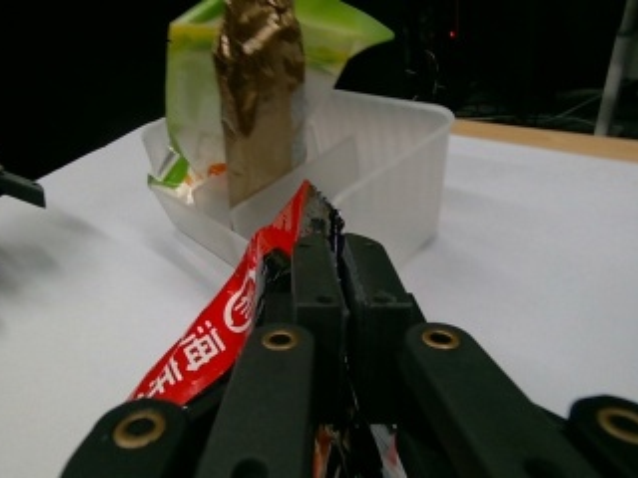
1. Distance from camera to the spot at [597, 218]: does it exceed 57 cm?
nope
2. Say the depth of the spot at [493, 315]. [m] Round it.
0.26 m
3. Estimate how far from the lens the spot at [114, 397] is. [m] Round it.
0.26 m
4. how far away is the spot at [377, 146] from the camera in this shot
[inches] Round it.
13 in
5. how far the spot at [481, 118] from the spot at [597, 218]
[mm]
1759 mm
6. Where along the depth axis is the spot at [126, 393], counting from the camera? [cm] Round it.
26 cm
